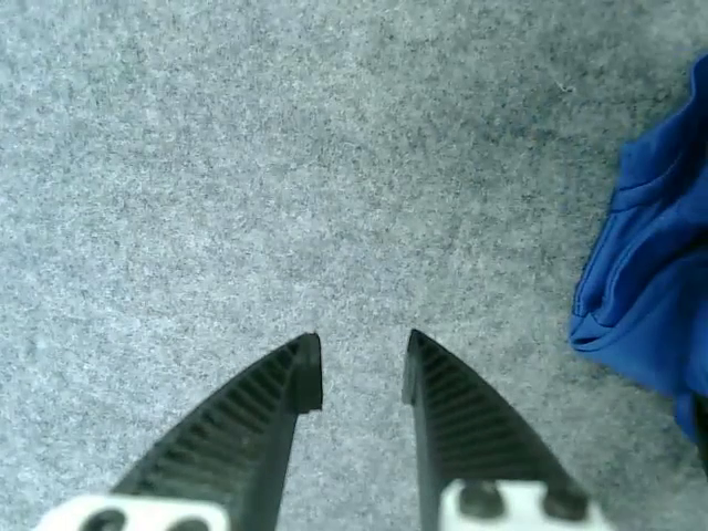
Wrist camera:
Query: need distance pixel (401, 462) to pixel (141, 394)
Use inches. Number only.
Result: 4.8
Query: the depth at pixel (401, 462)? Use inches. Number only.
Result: 9.2
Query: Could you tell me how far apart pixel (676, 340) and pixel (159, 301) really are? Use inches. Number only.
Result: 8.2
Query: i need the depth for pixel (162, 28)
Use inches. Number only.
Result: 7.3
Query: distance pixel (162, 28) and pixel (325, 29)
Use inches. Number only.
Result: 2.4
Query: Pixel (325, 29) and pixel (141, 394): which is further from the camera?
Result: pixel (141, 394)
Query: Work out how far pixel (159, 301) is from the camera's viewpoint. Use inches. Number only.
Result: 8.3
